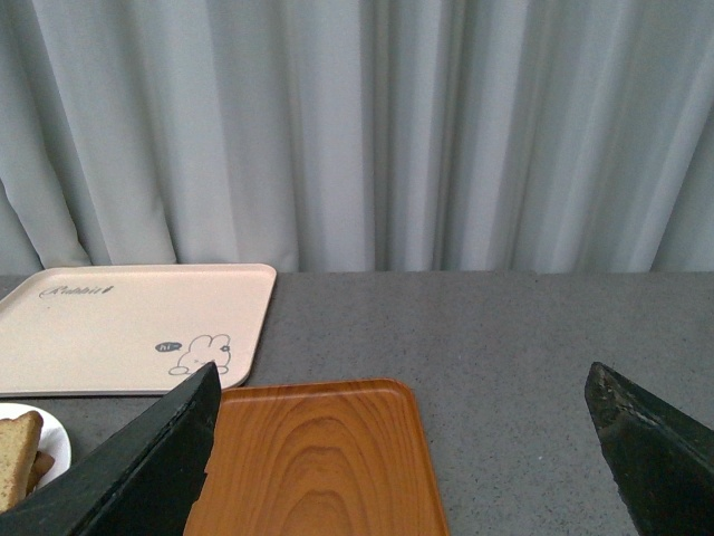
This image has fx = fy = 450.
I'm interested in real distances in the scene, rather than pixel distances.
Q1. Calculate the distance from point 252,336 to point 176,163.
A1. Approximately 10.6 inches.

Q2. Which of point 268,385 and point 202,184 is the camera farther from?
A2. It's point 202,184.

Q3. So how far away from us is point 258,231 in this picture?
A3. Roughly 26.5 inches from the viewpoint.

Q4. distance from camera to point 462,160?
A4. That's 25.9 inches.

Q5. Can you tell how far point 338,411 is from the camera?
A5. Close to 17.7 inches.

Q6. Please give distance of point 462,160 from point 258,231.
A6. I'd say 12.7 inches.

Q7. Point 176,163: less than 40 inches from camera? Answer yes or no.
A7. Yes

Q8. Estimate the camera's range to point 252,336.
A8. Around 21.9 inches.

